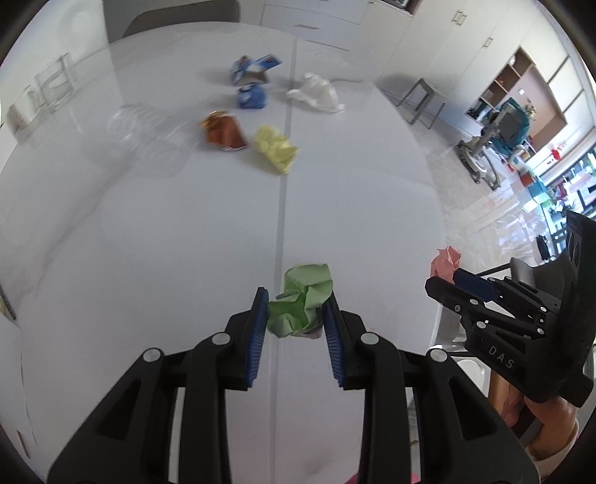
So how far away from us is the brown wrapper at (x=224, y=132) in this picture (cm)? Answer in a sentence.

The estimated depth of the brown wrapper at (x=224, y=132) from the camera is 24.3 cm.

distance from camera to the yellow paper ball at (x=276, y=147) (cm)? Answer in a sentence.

In camera coordinates, the yellow paper ball at (x=276, y=147) has a depth of 24.5 cm.

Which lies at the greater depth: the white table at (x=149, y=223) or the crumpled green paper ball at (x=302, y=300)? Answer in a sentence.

Between the crumpled green paper ball at (x=302, y=300) and the white table at (x=149, y=223), the one that lies farther from the camera is the white table.

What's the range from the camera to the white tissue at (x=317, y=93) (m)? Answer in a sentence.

The z-distance from the camera to the white tissue at (x=317, y=93) is 0.312 m.

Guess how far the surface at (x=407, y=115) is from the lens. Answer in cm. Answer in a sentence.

The range from the camera to the surface at (x=407, y=115) is 175.9 cm.

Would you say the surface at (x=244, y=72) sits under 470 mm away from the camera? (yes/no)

Yes

